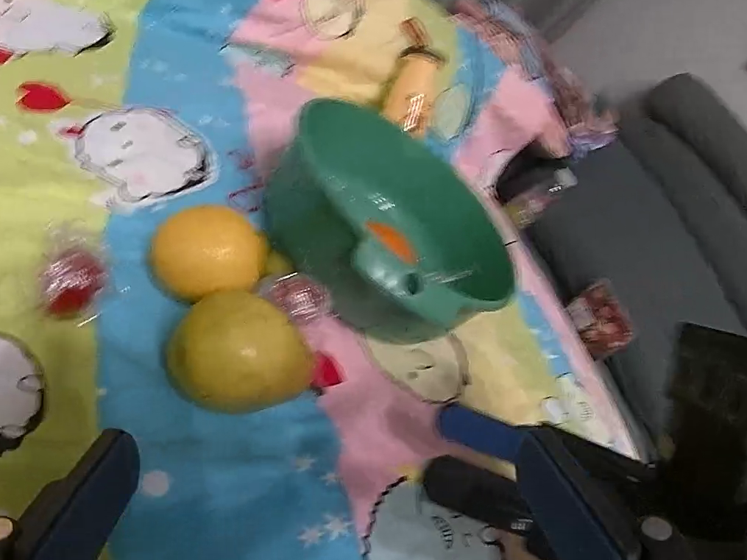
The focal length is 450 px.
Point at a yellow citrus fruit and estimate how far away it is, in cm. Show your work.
Position in the image: (206, 249)
Endpoints: (148, 263), (264, 239)
Apparent size = √((264 − 148)² + (263 − 239)²) = 118 px
Actual size ≈ 6.0 cm
Distance from the camera = focal length × actual size / apparent size = 450 × 6.0 / 118 = 22.9 cm
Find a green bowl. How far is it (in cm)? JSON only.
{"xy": [349, 179], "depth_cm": 39.5}
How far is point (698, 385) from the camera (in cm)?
15.3
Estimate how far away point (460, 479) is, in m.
0.142
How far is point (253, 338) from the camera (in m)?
0.180
